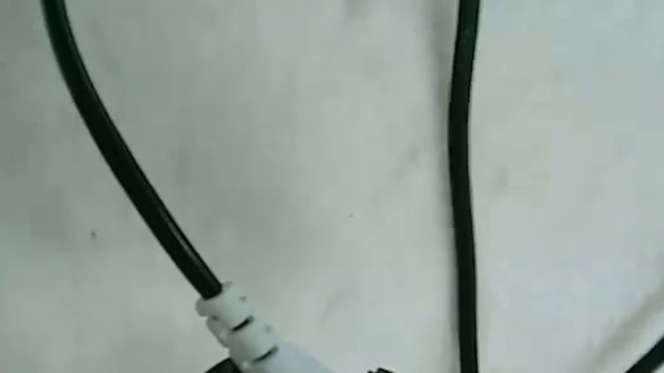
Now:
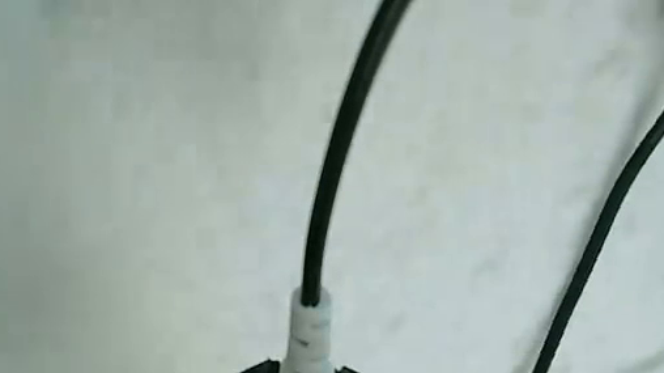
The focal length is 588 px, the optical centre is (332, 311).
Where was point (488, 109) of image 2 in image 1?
[237, 130]
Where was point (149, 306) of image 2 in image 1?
out of view
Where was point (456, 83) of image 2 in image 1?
[182, 116]
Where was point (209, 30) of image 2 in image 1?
out of view
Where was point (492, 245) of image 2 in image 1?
[329, 285]
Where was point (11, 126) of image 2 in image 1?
out of view
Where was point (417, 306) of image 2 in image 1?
out of view
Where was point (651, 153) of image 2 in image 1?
[472, 93]
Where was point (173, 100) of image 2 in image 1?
out of view
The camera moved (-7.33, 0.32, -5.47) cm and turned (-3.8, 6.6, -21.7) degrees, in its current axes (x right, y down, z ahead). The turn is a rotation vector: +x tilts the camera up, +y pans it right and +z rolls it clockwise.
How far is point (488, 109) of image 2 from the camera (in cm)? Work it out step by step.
Match in image 1: (237, 130)
Lens distortion: small
With the camera's turn undone = (237, 130) rotated by (3.8, -6.6, 21.7) degrees = (250, 47)
Shift in x = 250 - 488 = -238 px
Pixels from centre = 250 - 332 = -82 px
Depth = (focal length * move right - pixels from centre * move ahead) / shift = (588 * (-7.33) - (-82) * (-5.47)) / (-238) = (-4310.04 - 448.54) / (-238) = -4758.58 / (-238) = 20.0 cm
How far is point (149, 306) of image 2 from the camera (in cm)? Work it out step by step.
Match in image 1: out of view, so can't triangulate
Depth by eye: about 21.8 cm
